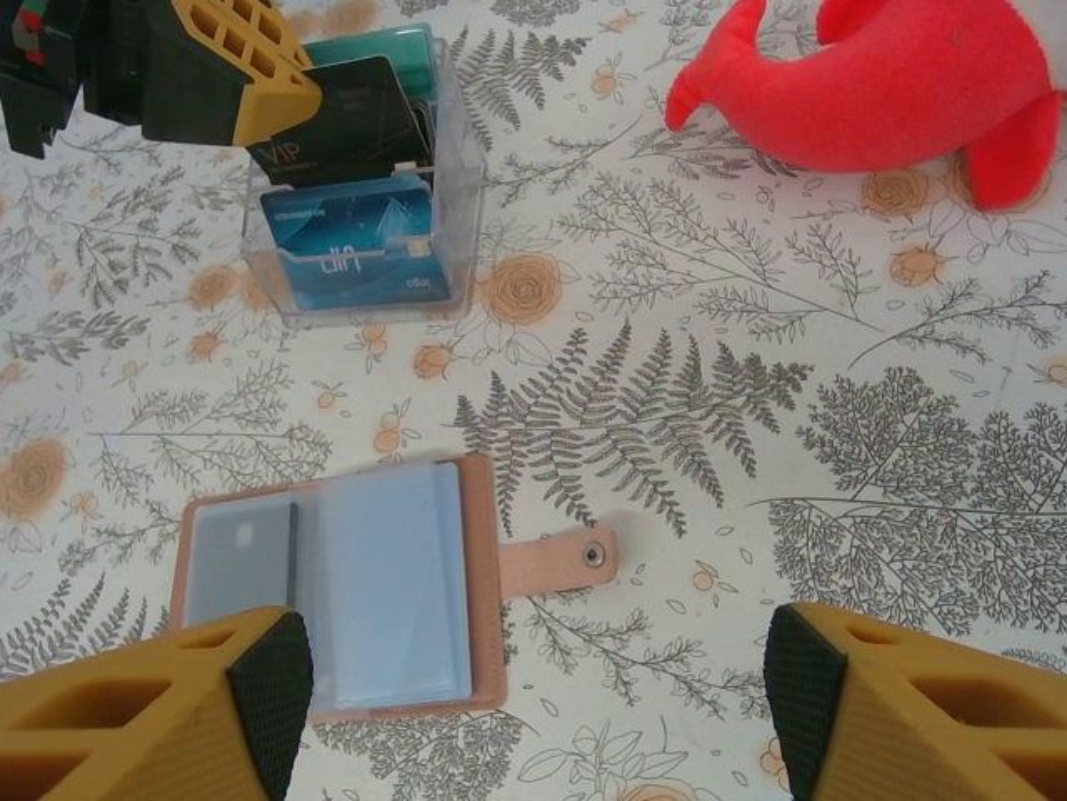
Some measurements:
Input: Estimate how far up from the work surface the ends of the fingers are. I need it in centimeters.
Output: approximately 17.7 cm
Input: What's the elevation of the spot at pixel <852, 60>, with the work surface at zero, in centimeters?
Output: approximately 5.3 cm
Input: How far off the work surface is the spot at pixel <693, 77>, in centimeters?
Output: approximately 3.5 cm
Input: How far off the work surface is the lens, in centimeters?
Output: approximately 27.3 cm
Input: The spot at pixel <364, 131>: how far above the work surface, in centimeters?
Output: approximately 6.2 cm
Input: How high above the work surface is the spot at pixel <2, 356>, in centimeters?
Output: approximately 0.0 cm
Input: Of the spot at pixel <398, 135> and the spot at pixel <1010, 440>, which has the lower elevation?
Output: the spot at pixel <1010, 440>
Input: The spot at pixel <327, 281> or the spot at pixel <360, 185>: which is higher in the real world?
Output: the spot at pixel <360, 185>
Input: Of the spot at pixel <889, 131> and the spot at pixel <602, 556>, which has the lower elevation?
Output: the spot at pixel <602, 556>
